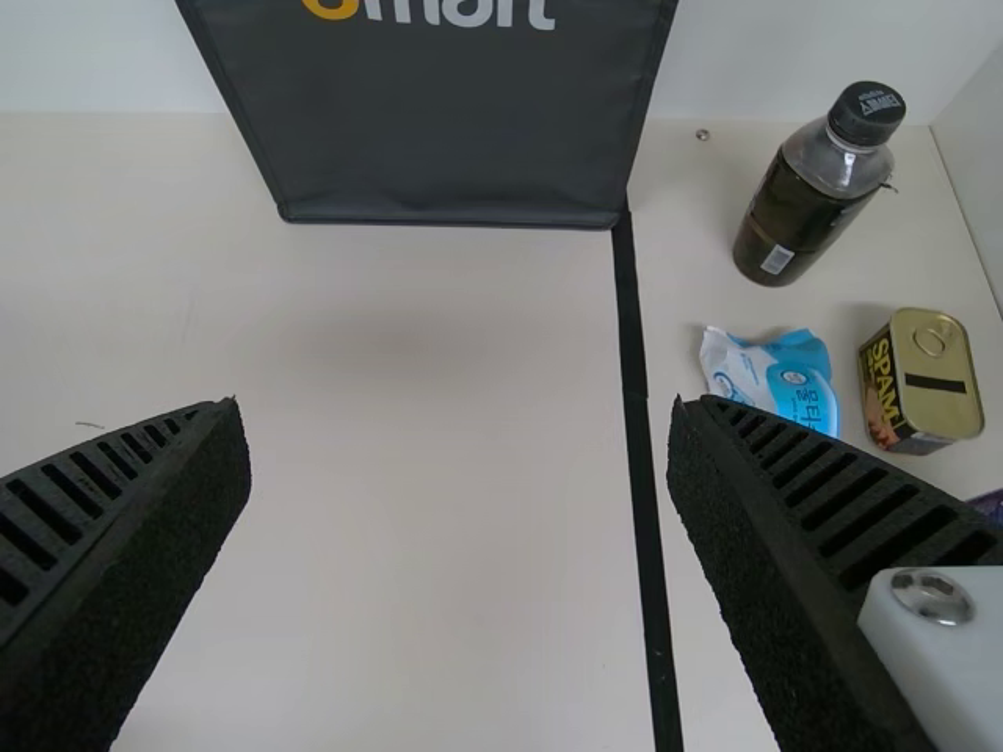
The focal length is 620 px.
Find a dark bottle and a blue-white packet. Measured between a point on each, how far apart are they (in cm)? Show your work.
Dark bottle: pixel (817, 188), depth ≈ 42.7 cm
Blue-white packet: pixel (778, 379), depth ≈ 42.9 cm
Difference in the image plane ≈ 13.7 cm
Depth difference = 42.9 - 42.7 = 0.2 cm
Straight-line distance = √(difference in the image plane² + depth difference²) = √(13.7² + 0.2²) = 13.7 cm
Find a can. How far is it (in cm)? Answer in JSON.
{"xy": [922, 383], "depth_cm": 44.2}
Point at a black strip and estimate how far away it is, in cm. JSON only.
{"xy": [640, 425], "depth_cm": 47.0}
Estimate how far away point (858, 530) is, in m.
0.076
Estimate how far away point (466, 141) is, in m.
0.460
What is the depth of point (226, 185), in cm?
56.2
